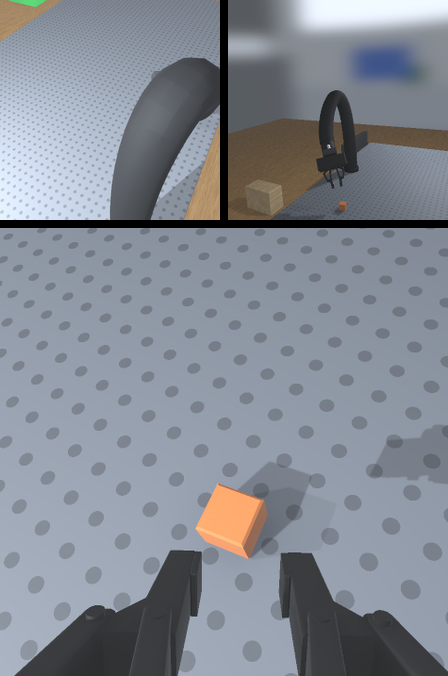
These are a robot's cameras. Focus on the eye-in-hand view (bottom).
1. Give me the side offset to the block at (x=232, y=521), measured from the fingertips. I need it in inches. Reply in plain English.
Measured sideways from the fingers, the position of the block at (x=232, y=521) is 0.2 inches to the left.
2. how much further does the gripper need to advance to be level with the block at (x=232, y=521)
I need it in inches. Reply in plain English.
For the fingertips to be even with the block at (x=232, y=521), the arm must advance 2.6 inches.
